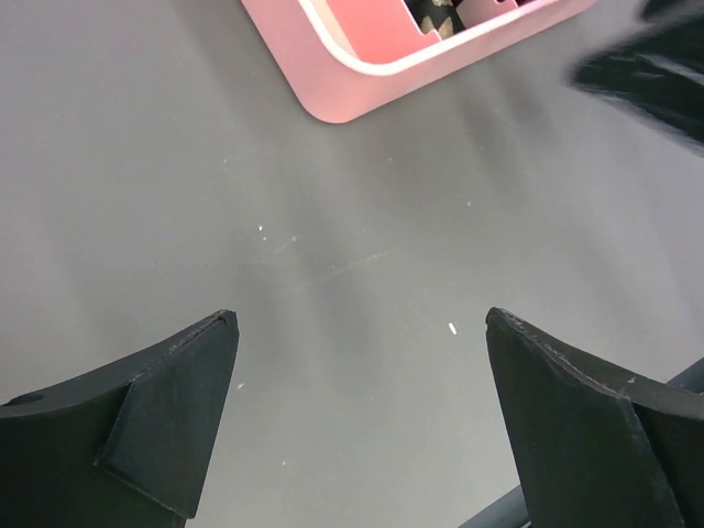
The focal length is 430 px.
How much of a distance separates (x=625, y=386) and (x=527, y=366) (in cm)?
3.2

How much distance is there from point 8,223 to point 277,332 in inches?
5.91

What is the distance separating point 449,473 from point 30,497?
0.26m

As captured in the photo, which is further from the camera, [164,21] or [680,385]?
[680,385]

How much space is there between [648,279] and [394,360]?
0.24 m

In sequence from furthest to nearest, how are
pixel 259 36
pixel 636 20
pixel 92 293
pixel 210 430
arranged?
pixel 636 20 → pixel 259 36 → pixel 92 293 → pixel 210 430

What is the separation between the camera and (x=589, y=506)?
0.08 metres

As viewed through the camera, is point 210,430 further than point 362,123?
No

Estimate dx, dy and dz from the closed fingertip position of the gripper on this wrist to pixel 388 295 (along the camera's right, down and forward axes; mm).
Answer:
(19, 1, 130)

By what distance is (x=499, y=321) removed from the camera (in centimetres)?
13.6

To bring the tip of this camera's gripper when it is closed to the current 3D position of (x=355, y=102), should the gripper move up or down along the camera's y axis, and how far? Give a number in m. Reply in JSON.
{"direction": "up", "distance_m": 0.111}

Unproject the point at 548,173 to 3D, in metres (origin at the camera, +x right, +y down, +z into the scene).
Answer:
(0.149, -0.072, 0.334)

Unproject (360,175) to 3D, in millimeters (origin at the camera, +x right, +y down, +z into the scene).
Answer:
(2, -59, 284)

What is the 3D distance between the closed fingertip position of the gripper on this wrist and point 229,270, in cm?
12.7

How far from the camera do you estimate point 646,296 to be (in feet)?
1.15

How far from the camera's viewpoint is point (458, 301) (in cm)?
29.5

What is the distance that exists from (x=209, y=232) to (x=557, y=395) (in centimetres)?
20.8

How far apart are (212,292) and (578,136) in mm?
308

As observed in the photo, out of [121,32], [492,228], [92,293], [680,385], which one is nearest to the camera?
[92,293]

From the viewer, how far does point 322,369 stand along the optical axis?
260 millimetres

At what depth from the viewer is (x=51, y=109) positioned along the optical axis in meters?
0.23

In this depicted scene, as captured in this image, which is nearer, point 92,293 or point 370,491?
point 92,293

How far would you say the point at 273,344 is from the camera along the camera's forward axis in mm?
252

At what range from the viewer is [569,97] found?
35.2 centimetres

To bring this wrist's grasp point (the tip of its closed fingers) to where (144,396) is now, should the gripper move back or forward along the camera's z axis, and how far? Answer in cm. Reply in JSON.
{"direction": "back", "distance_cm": 6.2}

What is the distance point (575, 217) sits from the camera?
0.34m

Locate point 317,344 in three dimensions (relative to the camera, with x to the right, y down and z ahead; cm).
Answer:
(-2.4, 4.9, 26.1)
